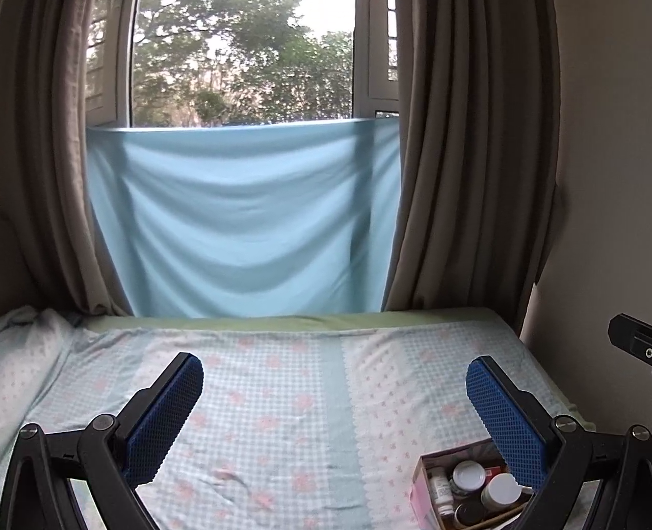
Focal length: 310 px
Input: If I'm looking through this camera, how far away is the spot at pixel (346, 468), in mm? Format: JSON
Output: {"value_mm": 549}
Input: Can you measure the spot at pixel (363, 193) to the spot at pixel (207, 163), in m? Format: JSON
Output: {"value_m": 0.571}
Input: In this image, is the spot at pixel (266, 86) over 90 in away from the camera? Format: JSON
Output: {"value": false}
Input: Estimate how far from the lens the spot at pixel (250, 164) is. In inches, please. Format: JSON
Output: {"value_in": 40.8}
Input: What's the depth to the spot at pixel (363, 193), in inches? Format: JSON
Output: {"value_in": 43.6}
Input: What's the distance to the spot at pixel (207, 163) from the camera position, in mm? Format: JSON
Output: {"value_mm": 1021}
